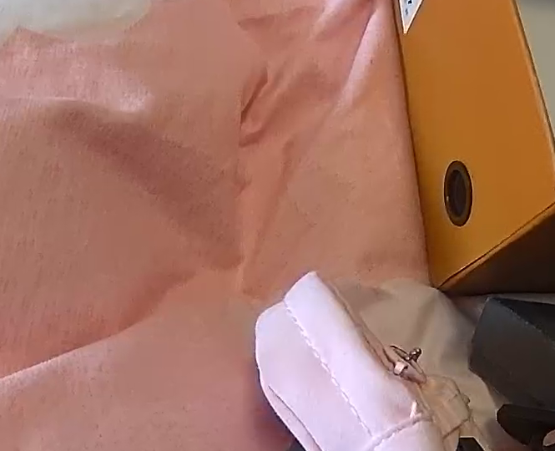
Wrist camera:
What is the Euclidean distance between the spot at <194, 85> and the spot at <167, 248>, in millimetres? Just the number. 67
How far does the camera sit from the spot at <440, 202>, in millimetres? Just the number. 259
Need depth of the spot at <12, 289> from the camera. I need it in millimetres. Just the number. 171
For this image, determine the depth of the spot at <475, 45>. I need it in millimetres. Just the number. 225
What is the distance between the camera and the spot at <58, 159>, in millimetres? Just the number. 193
